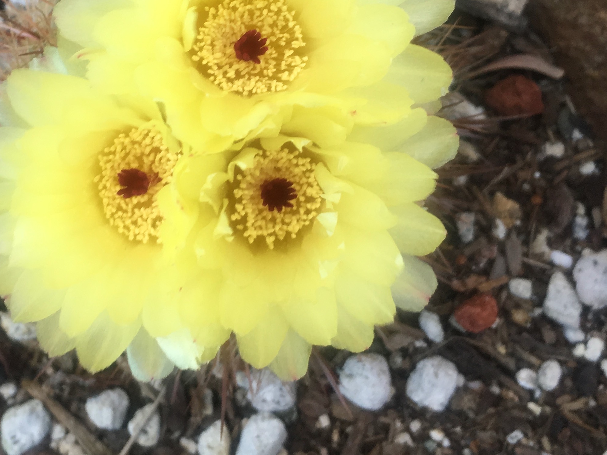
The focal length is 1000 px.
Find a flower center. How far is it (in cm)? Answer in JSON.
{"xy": [134, 182], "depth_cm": 14.0}
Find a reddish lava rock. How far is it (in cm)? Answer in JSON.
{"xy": [515, 96], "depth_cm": 20.5}
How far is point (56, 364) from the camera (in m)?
0.20
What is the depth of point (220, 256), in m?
0.14
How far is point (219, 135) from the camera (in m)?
0.14
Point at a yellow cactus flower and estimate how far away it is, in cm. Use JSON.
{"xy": [257, 5], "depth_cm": 14.4}
